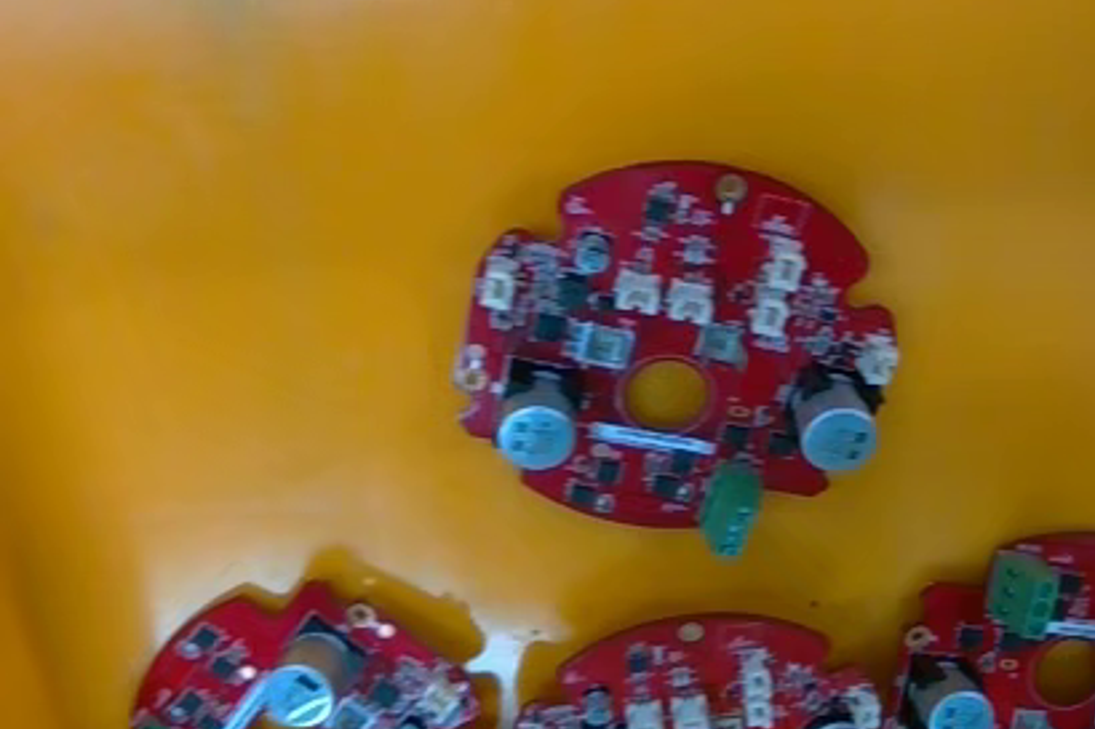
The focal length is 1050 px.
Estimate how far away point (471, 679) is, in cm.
26.2
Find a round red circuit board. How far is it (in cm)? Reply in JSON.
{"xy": [401, 719], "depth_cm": 25.2}
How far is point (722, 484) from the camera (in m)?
0.235
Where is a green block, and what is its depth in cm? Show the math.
Position in the image: (1016, 594)
Edges: (1014, 631), (1029, 557)
Size in pixels = √((1029 − 1014)² + (631 − 557)²) = 76 px
Physical size ≈ 1.8 cm
Depth = focal length × physical size ÷ size in pixels = 1050 × 1.8 ÷ 76 = 24.9 cm
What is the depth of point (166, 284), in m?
0.223
